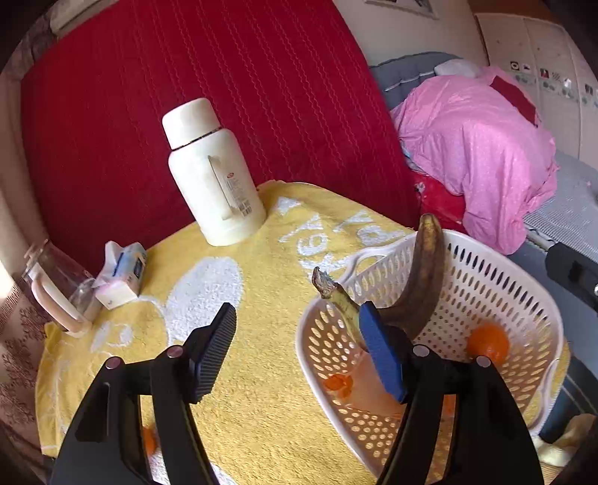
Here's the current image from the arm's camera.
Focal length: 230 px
Operator: Which is nearer to us in this shot, the white thermos at pixel (215, 175) or the dark overripe banana at pixel (422, 284)? Reply in plain English.
Robot: Checking the white thermos at pixel (215, 175) against the dark overripe banana at pixel (422, 284), the one with less depth is the dark overripe banana.
Operator: Taking 80 millimeters as the threshold, is the surface at (309, 362) beyond it from the camera?
Robot: Yes.
Operator: Give me the range from the camera to the tissue pack at pixel (122, 278). A rough figure will do. Reply in plain English.
Robot: Looking through the camera, the tissue pack at pixel (122, 278) is about 315 millimeters away.
Operator: Seen from the camera, which is farther off, the yellow towel at pixel (254, 373) or the surface at (219, 166)? Reply in plain English.
Robot: Of the yellow towel at pixel (254, 373) and the surface at (219, 166), the one farther from the camera is the surface at (219, 166).
Operator: Looking at this photo, is the surface at (457, 332) or the surface at (133, 374) farther from where the picture was taken? Reply in plain English.
Robot: Between the surface at (457, 332) and the surface at (133, 374), the object deeper in the scene is the surface at (457, 332).
